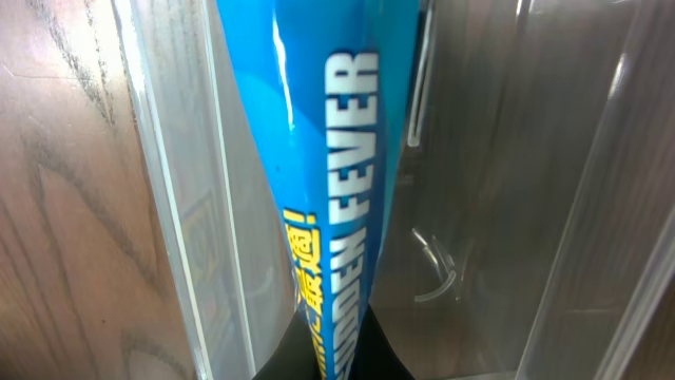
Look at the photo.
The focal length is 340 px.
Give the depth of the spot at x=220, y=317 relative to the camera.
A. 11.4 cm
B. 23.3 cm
B
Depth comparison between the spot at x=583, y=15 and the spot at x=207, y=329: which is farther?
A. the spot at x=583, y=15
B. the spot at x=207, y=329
B
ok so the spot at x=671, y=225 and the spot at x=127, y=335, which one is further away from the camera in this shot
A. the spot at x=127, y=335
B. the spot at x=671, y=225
A
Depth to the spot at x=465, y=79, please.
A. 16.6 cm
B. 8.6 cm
A
